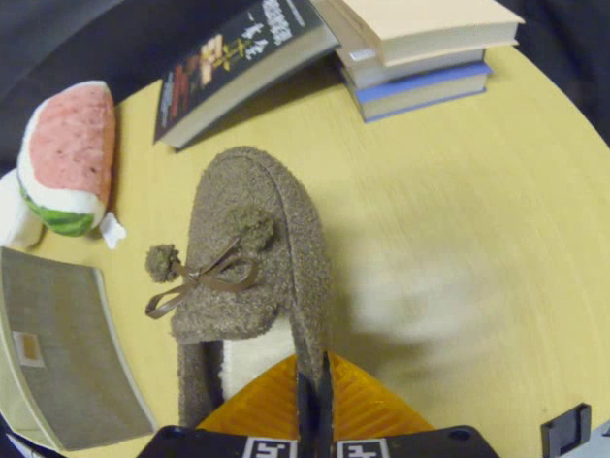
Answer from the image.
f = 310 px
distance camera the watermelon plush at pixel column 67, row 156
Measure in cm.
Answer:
31.5
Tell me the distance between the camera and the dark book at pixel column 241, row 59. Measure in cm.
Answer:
30.0
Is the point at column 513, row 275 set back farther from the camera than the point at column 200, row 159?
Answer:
No
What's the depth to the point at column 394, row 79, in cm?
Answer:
28.7
